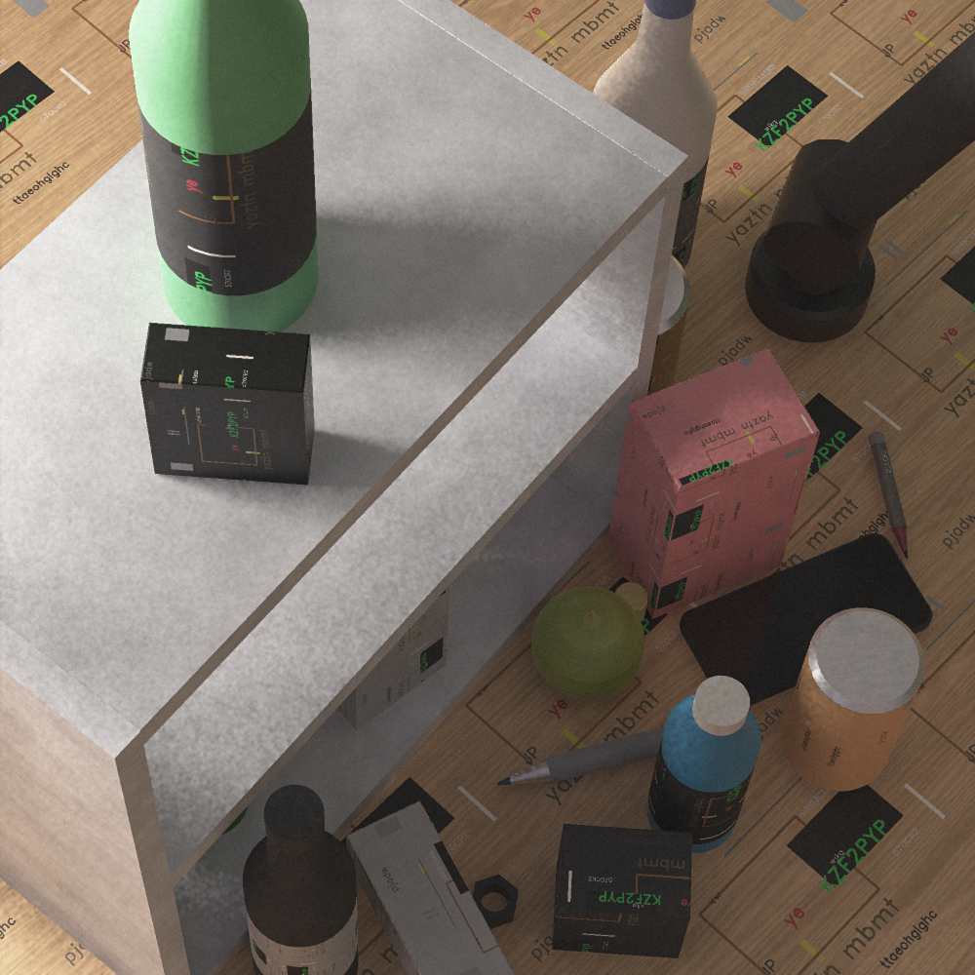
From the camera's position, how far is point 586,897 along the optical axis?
144.2 centimetres

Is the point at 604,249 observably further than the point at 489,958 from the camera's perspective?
No

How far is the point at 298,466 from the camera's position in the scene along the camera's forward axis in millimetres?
1191

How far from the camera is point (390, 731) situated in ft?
5.065

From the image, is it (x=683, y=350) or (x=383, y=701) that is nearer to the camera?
(x=383, y=701)

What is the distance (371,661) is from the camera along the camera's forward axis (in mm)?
1372

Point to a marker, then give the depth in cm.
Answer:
(590, 759), 154.1 cm

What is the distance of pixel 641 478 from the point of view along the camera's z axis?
151.8cm

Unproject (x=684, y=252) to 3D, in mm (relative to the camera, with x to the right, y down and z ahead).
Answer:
(127, -151, 1663)

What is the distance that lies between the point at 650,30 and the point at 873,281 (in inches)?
11.40

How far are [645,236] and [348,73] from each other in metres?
0.176

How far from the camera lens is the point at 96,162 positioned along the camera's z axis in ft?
5.766

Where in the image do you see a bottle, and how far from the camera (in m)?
(705, 763), 1.428 m

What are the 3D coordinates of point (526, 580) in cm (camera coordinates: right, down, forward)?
(2.4, 5.7, 159.6)

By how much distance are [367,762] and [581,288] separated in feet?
1.035

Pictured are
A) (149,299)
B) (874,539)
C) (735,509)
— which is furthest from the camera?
(874,539)

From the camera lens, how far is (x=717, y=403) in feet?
4.874

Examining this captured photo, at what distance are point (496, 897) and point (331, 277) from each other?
43.2 centimetres

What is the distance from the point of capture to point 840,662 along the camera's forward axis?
146.0 centimetres
